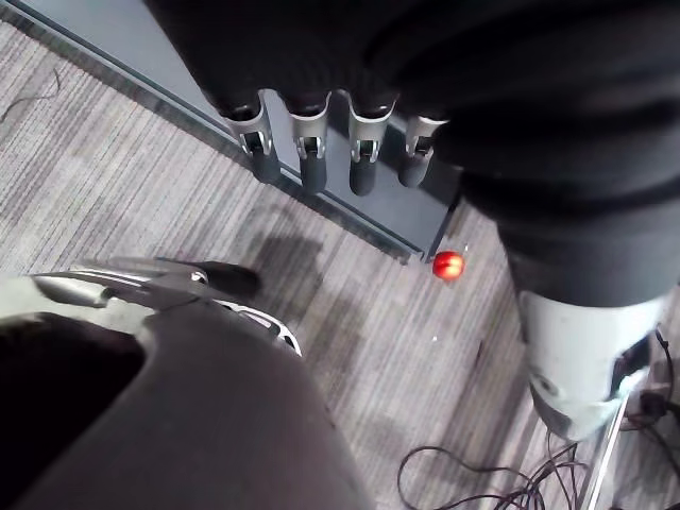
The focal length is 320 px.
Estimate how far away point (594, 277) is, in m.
0.070
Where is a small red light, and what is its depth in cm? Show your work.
Location: (449, 262)
Edge pixels: (444, 278), (453, 252)
Apparent span = sqrt((453 - 444)^2 + (278 - 252)^2) = 28 px
Real span ≈ 5.7 cm
Distance from the camera = focal length * real span / apparent span = 320 * 5.7 / 28 = 65.1 cm
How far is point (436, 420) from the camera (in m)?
0.696
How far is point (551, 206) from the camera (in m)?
0.064
